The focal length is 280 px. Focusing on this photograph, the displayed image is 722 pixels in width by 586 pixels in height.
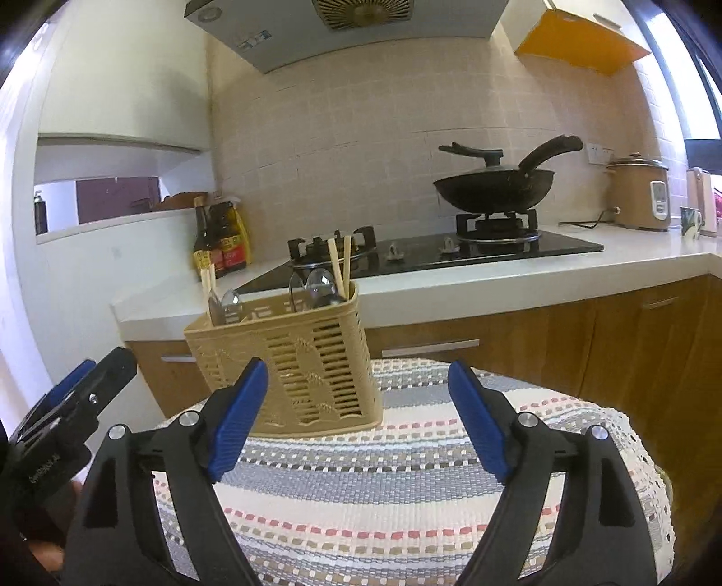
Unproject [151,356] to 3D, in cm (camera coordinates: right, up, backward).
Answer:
(-48.4, -14.8, -49.9)

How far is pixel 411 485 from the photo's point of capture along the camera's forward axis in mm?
192

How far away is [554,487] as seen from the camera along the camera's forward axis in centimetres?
14.0

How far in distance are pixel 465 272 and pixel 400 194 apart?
1.890 ft

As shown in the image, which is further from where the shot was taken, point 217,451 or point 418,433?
point 418,433

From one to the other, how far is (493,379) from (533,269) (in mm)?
169

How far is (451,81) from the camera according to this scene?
71.8cm

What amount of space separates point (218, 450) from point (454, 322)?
352 mm

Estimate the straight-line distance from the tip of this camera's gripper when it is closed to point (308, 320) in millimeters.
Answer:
111

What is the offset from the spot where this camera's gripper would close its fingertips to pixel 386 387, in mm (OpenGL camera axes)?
(32, -81, -202)

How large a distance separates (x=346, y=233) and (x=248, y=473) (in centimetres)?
81.6

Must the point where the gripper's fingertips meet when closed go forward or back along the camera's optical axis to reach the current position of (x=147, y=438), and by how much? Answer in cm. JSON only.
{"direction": "back", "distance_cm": 6.9}

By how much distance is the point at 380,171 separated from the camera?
859mm

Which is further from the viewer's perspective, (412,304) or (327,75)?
(327,75)

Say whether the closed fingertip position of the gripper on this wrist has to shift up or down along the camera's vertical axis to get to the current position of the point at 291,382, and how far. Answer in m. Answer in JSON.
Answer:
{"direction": "down", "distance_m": 0.050}

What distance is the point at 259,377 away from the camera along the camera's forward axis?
0.341 ft

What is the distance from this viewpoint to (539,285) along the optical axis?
324 millimetres

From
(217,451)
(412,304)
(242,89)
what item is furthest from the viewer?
(242,89)

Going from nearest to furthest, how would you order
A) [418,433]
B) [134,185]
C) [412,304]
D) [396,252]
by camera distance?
[418,433]
[412,304]
[396,252]
[134,185]

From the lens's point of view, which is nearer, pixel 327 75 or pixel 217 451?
pixel 217 451

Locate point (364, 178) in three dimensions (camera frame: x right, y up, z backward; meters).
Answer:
(0.017, 0.385, -0.874)

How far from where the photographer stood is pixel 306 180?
35.53 inches

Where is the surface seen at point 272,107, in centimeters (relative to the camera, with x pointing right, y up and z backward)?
(-32.4, 69.4, -82.8)

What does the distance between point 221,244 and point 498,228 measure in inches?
31.83

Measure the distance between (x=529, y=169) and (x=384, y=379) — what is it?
44.6cm

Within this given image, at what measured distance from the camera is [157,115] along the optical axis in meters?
0.583

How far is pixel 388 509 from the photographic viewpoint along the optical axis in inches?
6.82
